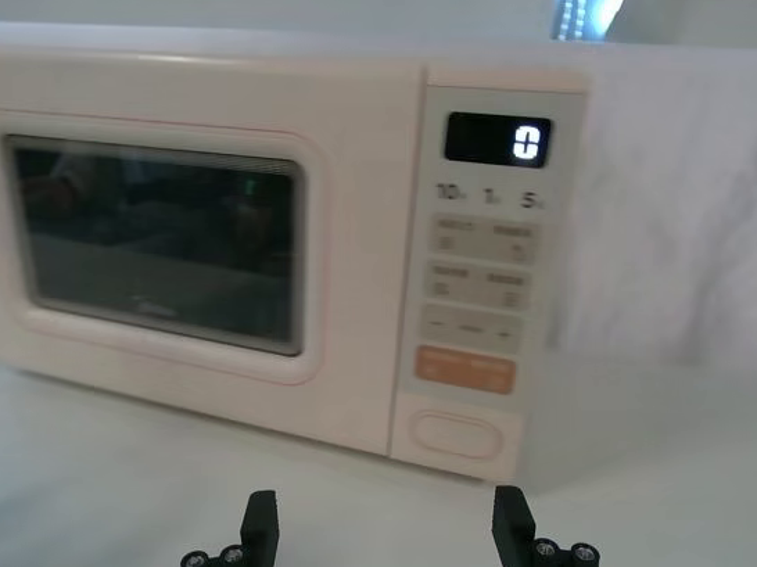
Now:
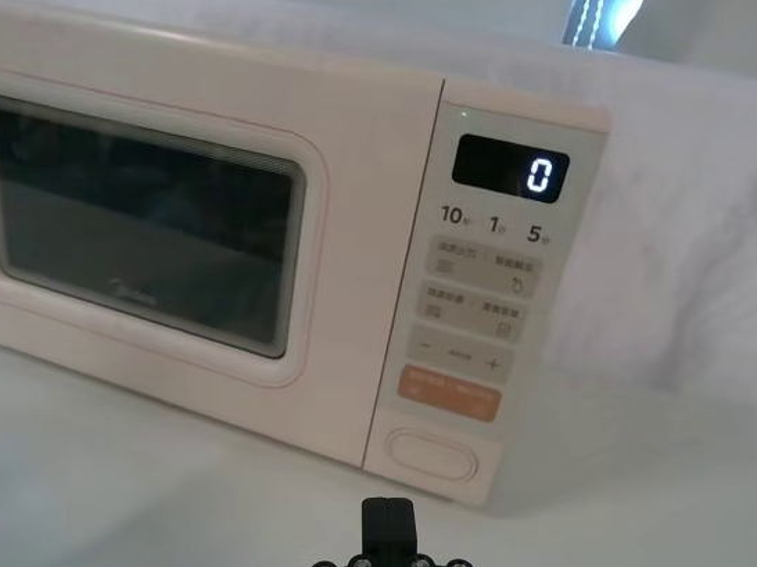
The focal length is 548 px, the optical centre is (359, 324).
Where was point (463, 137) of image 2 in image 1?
[451, 116]
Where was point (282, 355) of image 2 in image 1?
[300, 352]
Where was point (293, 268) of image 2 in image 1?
[302, 264]
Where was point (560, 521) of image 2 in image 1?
[594, 494]
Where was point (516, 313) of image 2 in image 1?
[520, 281]
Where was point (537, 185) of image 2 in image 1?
[524, 152]
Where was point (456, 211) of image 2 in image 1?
[452, 188]
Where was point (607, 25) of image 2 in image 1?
[592, 21]
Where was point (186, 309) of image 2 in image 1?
[206, 318]
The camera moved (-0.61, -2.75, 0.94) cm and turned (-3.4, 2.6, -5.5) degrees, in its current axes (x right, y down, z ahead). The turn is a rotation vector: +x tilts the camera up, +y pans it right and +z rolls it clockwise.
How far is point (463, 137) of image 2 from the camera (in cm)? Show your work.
Same point in image 1: (451, 116)
Lens distortion: small
With the camera's turn undone = (451, 116) rotated by (3.4, -2.6, 5.5) degrees = (449, 89)
Shift in y = 89 - 137 = -48 px
Pixels from centre = 89 - 324 = -235 px
Depth = (focal length * move down - pixels from centre * move ahead) / shift = (548 * (-2.75) - (-235) * 0.94) / (-48) = (-1507 - (-220.9)) / (-48) = -1286.1 / (-48) = 26.8 cm
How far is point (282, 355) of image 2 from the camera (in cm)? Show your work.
Same point in image 1: (300, 352)
Lens distortion: small
With the camera's turn undone = (300, 352) rotated by (3.4, -2.6, 5.5) degrees = (274, 313)
Shift in y = 313 - 355 = -42 px
Pixels from centre = 313 - 324 = -11 px
Depth = (focal length * move down - pixels from centre * move ahead) / shift = (548 * (-2.75) - (-11) * 0.94) / (-42) = (-1507 - (-10.34)) / (-42) = -1496.66 / (-42) = 35.6 cm
